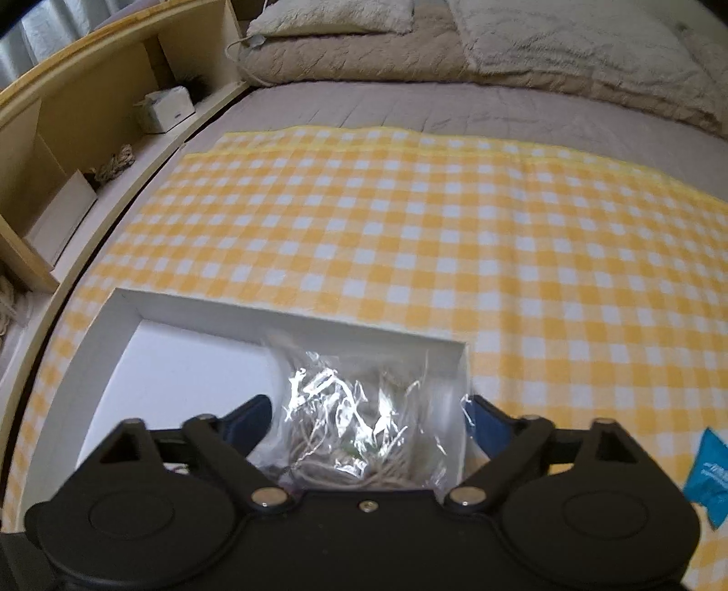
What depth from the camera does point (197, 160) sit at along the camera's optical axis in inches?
18.12

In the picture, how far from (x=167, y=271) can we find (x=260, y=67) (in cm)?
59.9

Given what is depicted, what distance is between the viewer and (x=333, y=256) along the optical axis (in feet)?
1.051

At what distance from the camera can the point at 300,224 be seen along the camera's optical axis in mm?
349

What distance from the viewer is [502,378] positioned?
232mm

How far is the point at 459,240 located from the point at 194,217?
0.324 metres

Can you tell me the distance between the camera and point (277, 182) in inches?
15.71

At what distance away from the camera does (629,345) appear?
0.736ft

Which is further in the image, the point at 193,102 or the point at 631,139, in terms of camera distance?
the point at 193,102

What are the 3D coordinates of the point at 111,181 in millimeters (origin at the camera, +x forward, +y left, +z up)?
(464, 499, 255)

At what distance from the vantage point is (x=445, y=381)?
0.670 ft

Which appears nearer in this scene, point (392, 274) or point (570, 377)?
point (570, 377)

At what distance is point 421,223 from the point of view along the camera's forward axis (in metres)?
0.335

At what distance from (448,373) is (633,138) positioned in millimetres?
578

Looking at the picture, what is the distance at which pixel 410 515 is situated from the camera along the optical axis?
0.052 m

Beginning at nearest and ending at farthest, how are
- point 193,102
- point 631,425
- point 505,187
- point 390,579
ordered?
point 390,579, point 631,425, point 505,187, point 193,102

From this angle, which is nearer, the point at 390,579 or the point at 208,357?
the point at 390,579

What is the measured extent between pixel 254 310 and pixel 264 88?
707mm

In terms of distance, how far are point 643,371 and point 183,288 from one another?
43.7 cm

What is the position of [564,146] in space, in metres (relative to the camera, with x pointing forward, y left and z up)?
(0.392, -0.279, 0.247)

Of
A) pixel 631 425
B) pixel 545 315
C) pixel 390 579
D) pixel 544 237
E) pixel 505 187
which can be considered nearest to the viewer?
pixel 390 579

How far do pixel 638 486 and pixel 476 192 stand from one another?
35.7cm

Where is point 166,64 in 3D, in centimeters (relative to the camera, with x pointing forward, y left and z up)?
(60.6, 57.1, 69.4)
